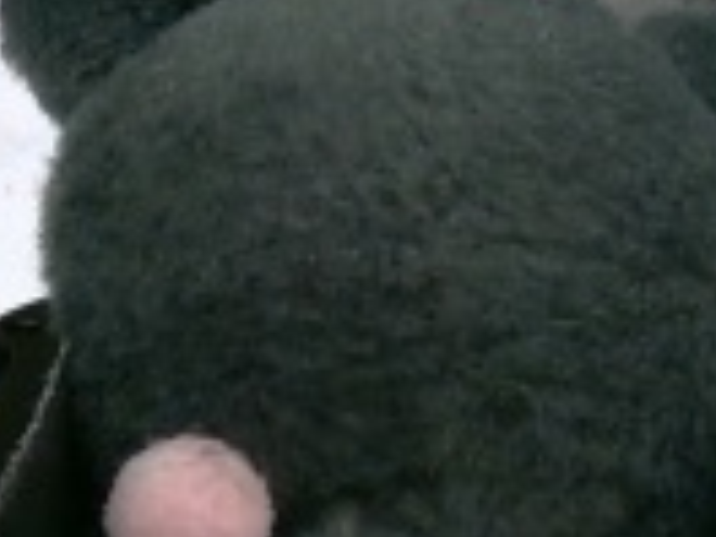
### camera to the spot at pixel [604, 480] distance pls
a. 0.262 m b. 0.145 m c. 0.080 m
c.

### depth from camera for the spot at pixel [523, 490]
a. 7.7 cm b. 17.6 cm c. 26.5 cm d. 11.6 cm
a.

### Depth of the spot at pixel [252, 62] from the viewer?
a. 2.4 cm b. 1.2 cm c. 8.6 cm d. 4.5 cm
c.

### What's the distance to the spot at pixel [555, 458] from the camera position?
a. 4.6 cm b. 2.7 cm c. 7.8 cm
c.

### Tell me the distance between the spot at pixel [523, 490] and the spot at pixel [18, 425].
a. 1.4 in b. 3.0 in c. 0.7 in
a.

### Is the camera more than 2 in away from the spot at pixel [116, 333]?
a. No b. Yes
b.

